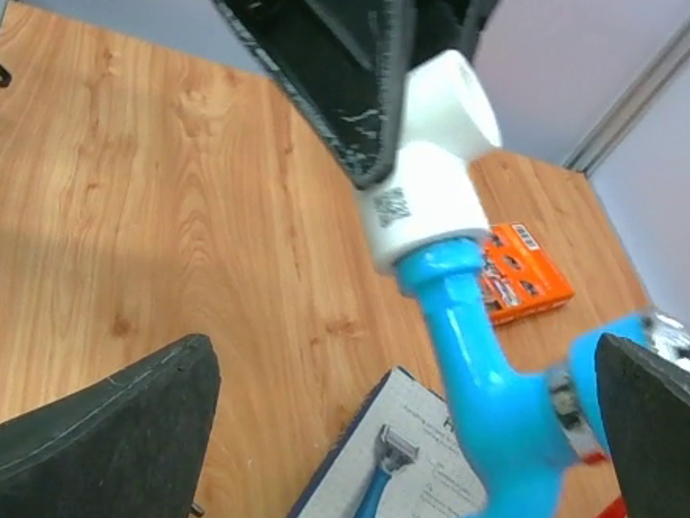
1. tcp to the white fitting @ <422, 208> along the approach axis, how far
Roughly 0.055 m.
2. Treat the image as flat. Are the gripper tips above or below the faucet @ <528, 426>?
The gripper tips appear above the faucet @ <528, 426> in the image.
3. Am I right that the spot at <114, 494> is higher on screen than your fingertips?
No.
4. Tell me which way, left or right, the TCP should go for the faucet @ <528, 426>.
For the faucet @ <528, 426>, it's right.
